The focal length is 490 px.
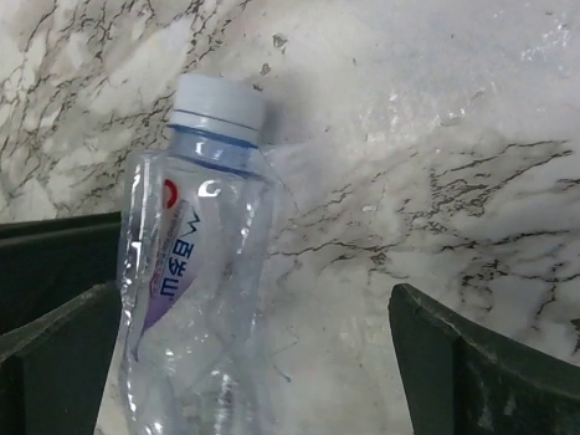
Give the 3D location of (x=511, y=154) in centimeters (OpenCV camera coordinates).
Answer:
(6.5, -1.8, 14.5)

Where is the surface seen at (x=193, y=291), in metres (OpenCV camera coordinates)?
(-0.033, 0.025, 0.165)

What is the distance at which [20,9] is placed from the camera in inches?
10.18

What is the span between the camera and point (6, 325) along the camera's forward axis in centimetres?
18.4

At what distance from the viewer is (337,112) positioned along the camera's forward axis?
172 millimetres

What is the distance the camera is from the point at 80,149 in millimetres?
251

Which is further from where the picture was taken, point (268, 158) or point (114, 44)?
point (114, 44)

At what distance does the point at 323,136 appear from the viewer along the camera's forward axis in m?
0.176

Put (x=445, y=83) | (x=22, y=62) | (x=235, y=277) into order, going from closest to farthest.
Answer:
1. (x=445, y=83)
2. (x=235, y=277)
3. (x=22, y=62)

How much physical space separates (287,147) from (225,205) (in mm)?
38

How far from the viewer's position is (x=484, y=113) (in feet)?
0.481

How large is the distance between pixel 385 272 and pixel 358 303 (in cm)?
1.7

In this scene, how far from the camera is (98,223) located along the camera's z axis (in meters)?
0.207

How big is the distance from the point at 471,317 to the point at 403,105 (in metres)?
0.072

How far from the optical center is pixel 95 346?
0.418 feet

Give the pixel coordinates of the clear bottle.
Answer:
(194,341)

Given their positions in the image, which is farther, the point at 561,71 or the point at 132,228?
the point at 132,228

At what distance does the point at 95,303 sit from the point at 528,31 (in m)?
0.140
